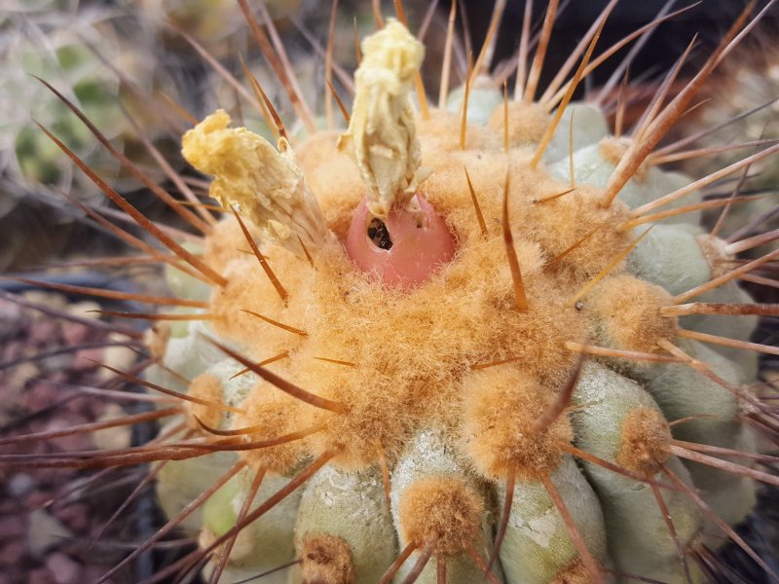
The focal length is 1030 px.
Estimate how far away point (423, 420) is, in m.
0.117
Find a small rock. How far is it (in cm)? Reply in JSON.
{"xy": [45, 532], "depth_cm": 19.4}
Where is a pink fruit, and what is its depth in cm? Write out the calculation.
Pixel: (399, 244)
Edges: (346, 241), (454, 246)
Size in pixels = √((454 − 346)² + (246 − 241)²) = 108 px
Physical size ≈ 1.2 cm
Distance from the camera = focal length × physical size / size in pixels = 1030 × 1.2 / 108 = 11.4 cm
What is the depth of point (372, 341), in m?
0.116
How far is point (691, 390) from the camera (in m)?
0.125
